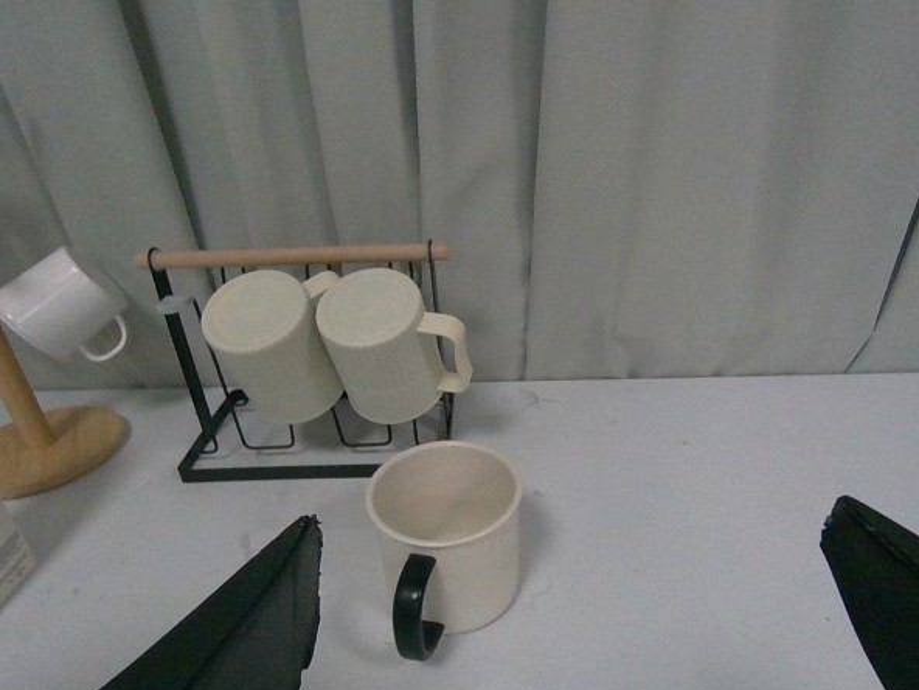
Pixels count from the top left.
Lining my fingers up with the small white cup near (260, 330) takes a sideways move of 169 mm left.
The photo places the small white cup near (260, 330) at a depth of 415 mm.
